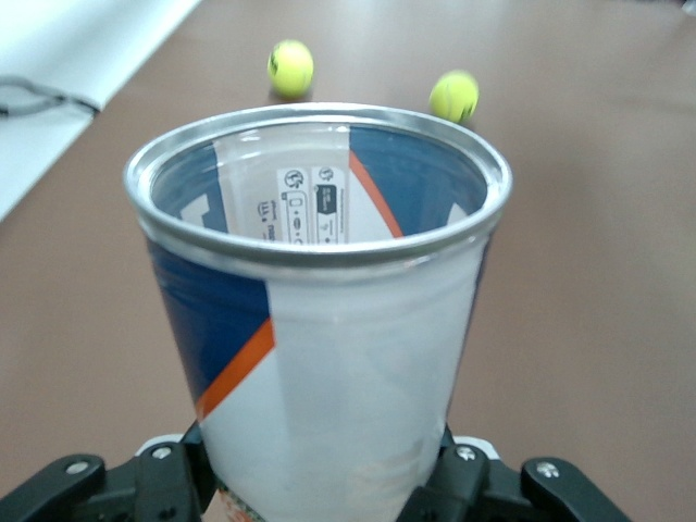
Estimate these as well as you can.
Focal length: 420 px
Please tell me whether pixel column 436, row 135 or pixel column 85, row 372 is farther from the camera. pixel column 85, row 372
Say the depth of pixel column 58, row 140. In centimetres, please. about 53.8 cm
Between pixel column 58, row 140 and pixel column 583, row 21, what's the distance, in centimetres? about 113.1 cm
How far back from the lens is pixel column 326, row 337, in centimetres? about 7.8 cm
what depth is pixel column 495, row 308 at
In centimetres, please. about 42.3 cm
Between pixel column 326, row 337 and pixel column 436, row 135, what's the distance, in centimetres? about 7.7 cm
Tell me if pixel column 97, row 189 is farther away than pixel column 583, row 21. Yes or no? no
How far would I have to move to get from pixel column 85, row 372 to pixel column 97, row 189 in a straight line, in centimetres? about 23.8 cm
